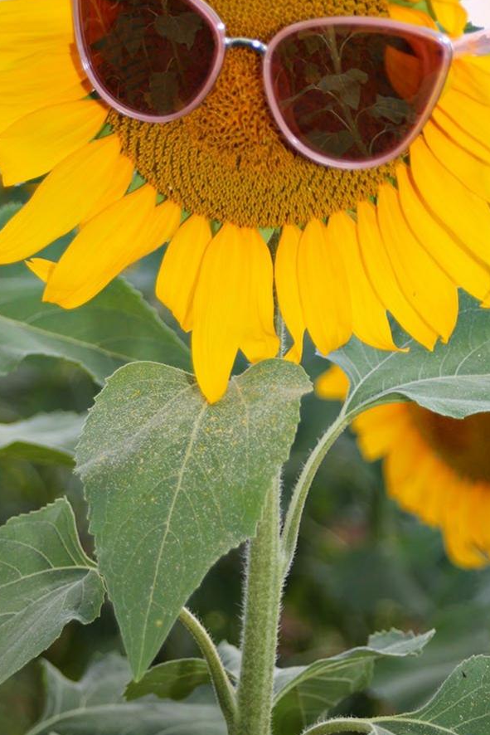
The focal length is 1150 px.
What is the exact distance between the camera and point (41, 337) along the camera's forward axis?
2.36 ft

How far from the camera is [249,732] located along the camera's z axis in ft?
2.03

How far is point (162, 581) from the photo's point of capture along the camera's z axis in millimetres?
460

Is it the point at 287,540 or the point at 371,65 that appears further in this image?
the point at 287,540

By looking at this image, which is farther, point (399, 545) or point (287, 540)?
point (399, 545)

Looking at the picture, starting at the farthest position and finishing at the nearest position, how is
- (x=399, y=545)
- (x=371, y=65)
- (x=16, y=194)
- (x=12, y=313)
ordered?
(x=16, y=194)
(x=399, y=545)
(x=12, y=313)
(x=371, y=65)

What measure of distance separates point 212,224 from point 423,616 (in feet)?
3.99

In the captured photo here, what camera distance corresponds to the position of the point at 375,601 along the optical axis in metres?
1.54

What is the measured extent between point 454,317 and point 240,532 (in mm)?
159

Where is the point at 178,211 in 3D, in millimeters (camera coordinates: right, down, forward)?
(-32, -76, 550)

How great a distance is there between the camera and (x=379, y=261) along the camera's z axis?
0.55 m

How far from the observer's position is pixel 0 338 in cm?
72

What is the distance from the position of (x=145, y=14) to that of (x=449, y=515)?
0.76 metres

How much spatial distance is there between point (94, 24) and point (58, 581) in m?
0.28

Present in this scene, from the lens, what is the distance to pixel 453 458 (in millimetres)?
1139

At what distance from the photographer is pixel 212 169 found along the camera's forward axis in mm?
543

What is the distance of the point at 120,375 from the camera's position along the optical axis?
1.73 ft

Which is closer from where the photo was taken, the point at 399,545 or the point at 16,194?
the point at 399,545

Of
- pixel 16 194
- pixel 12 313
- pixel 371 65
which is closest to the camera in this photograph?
pixel 371 65

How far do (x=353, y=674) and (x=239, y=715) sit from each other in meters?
0.13

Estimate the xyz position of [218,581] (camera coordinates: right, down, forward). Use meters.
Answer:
(-0.04, 0.29, 1.58)

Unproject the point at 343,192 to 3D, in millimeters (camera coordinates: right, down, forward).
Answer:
(47, -84, 547)

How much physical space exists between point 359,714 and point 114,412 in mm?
1000
